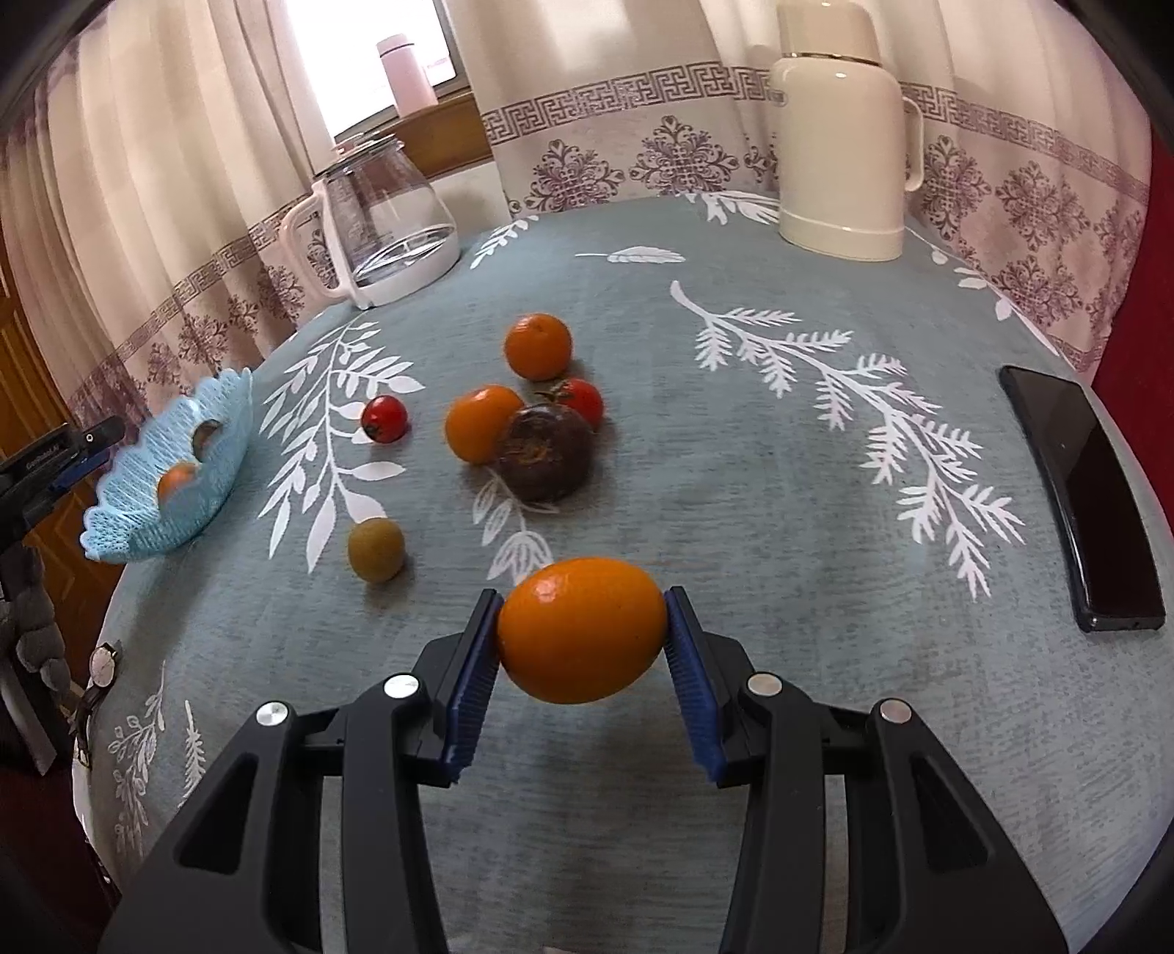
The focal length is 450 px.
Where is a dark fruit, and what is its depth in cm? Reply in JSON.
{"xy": [544, 448], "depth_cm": 18.7}
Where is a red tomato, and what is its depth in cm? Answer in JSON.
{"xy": [580, 395], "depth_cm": 21.0}
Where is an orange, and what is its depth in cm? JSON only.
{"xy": [580, 627], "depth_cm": 9.9}
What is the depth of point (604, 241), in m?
0.40
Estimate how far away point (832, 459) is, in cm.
17.3
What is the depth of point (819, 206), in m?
0.29
